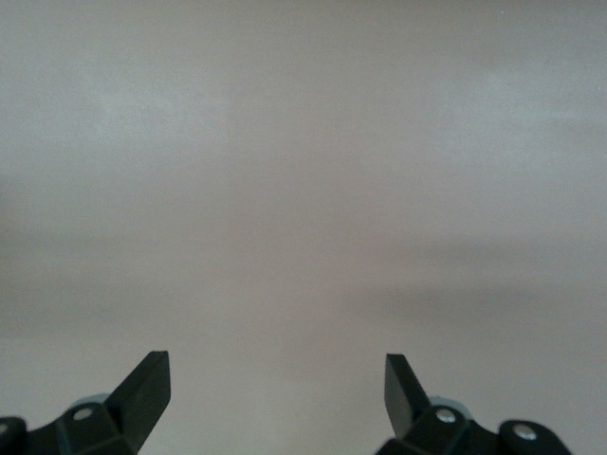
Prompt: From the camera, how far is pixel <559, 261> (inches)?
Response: 20.9 in

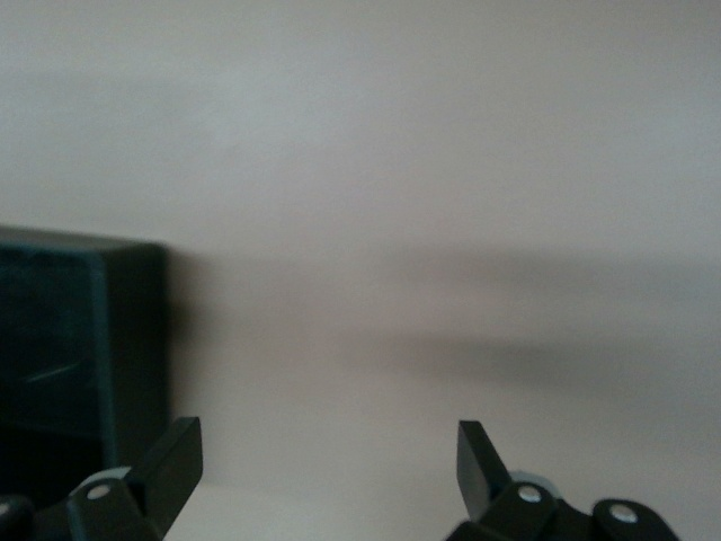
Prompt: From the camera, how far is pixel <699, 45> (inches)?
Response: 12.7 in

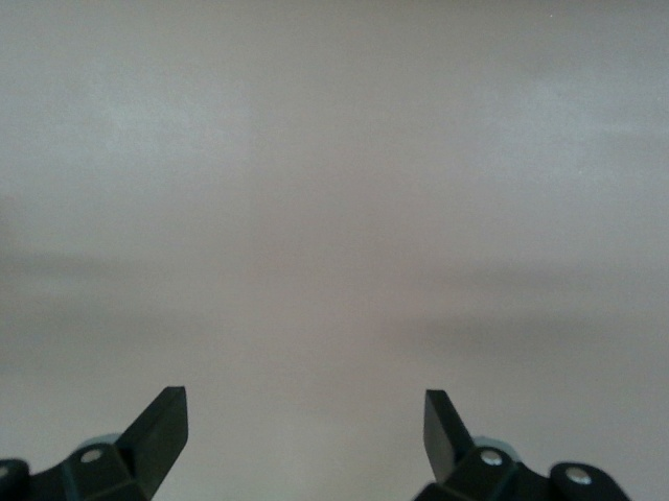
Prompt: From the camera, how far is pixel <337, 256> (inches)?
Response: 20.8 in

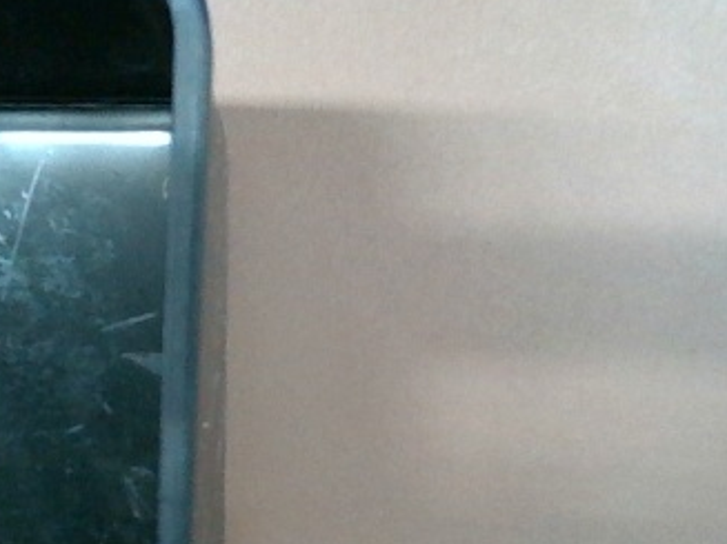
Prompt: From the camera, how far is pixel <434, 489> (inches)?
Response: 8.4 in

